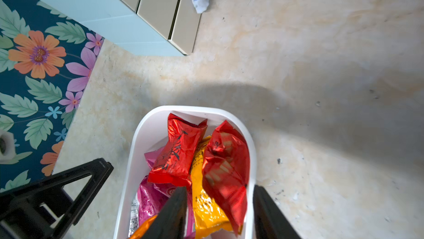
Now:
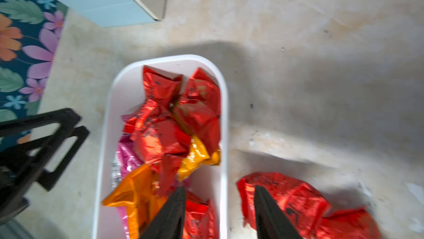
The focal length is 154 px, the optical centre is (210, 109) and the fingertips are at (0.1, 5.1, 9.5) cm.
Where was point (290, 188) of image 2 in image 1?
out of view
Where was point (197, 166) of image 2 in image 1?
[216, 227]
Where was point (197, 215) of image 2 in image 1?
out of view
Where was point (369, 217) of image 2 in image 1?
out of view
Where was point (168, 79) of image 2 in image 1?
[193, 126]
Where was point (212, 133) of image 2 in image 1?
[237, 206]
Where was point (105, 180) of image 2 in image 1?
[124, 219]
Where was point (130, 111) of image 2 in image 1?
[153, 148]
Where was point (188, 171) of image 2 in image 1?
[206, 229]
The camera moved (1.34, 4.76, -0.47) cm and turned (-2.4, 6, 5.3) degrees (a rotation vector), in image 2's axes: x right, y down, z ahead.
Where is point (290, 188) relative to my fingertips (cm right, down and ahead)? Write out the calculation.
Same point in image 1: out of view, so can't triangulate
Estimated depth ≈ 15.3 cm
Right of the camera ≈ 7.9 cm
Down from the camera ≈ 7.4 cm
From the fingertips = (right, down, depth) − fingertips = (7.9, 7.4, 15.3) − (0.1, 5.1, 9.5) = (7.8, 2.3, 5.8) cm
Between the fingers? no
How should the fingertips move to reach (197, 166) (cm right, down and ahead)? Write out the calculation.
Same point in image 1: (216, 227)
Lens distortion: small
Corrected for the turn = (216, 227) rotated by (2.4, -6, -5.3) degrees = (210, 217)
Disparity in y = 217 − 166 = 51 px
Pixels from centre = 217 − 109 = 108 px
Depth = (focal length × move down − pixels from centre × move ahead) ÷ disparity = (154 × 4.76 − 108 × (-0.47)) ÷ 51 = (733.04 − (-50.76)) ÷ 51 = 783.8 ÷ 51 = 15.4 cm
Right of the camera ≈ -1.3 cm
Down from the camera ≈ 5.3 cm
From the fingertips = (right, down, depth) − fingertips = (-1.3, 5.3, 15.4) − (0.1, 5.1, 9.5) = (-1.4, 0.2, 5.9) cm
Between the fingers? no
